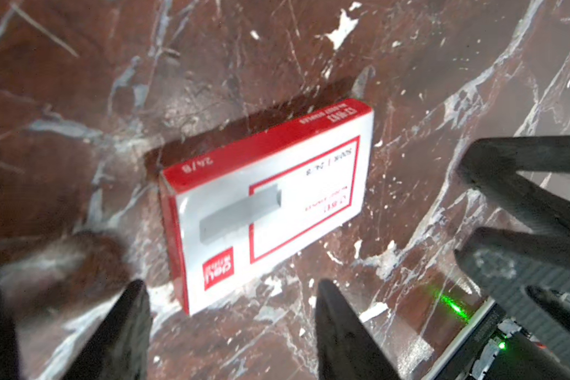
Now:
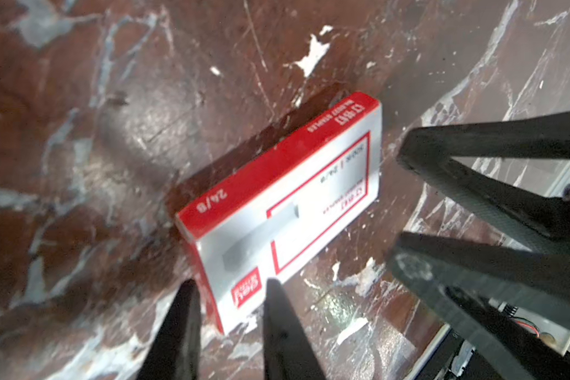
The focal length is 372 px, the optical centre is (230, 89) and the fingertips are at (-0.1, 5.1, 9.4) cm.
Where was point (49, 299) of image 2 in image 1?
[105, 230]
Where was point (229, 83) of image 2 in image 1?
[266, 47]
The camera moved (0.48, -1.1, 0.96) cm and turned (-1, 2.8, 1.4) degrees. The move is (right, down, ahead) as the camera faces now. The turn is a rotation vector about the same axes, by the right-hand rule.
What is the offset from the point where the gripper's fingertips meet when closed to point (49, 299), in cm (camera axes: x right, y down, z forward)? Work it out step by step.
In image 1: (105, 230)
Lens distortion: small
Without the rotation = (105, 230) rotated by (1, -2.8, -1.4) degrees = (89, 228)
Parallax in y = 228 - 299 = -71 px
Pixels from centre = 228 - 89 = 139 px
Depth = (focal length · move down - pixels from centre · move ahead) / parallax = (372 · (-1.1) - 139 · 0.96) / (-71) = (-409.2 - 133.44) / (-71) = -542.64 / (-71) = 7.6 cm
Right of the camera ≈ -3.7 cm
Down from the camera ≈ 4.0 cm
Offset = (right, down, depth) - fingertips = (-3.7, 4.0, 7.6) - (-0.1, 5.1, 9.4) = (-3.6, -1.1, -1.8) cm
Between the fingers? maybe
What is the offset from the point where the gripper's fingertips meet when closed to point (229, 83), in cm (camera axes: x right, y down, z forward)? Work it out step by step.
In image 1: (266, 47)
Lens distortion: small
Without the rotation = (266, 47) rotated by (1, -2.8, -1.4) degrees = (247, 40)
Parallax in y = 40 - 83 = -43 px
Pixels from centre = 40 - 89 = -49 px
Depth = (focal length · move down - pixels from centre · move ahead) / parallax = (372 · (-1.1) - (-49) · 0.96) / (-43) = (-409.2 - (-47.04)) / (-43) = -362.16 / (-43) = 8.4 cm
Right of the camera = (x - centre x) · depth / focal length = (229 - 230) · 8.4 / 372 = 0.0 cm
Down from the camera = (y - centre y) · depth / focal length = (83 - 89) · 8.4 / 372 = -0.1 cm
Offset = (right, down, depth) - fingertips = (0.0, -0.1, 8.4) - (-0.1, 5.1, 9.4) = (0.1, -5.2, -1.0) cm
Between the fingers? no
